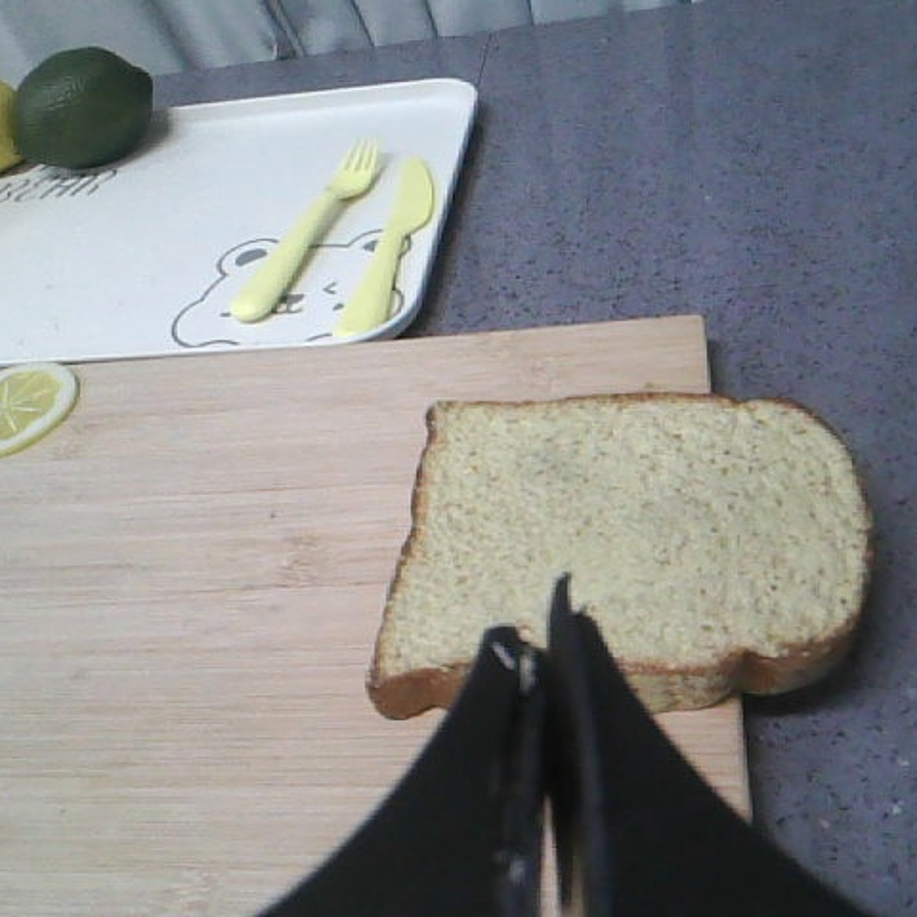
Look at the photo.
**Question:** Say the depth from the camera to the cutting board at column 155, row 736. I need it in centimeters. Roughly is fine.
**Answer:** 28

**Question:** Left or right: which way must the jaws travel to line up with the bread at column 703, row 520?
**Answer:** right

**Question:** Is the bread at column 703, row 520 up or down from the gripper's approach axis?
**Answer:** down

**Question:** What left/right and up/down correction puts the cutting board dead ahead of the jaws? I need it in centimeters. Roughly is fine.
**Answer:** left 11; down 11

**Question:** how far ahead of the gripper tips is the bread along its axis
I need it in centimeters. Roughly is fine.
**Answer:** 16

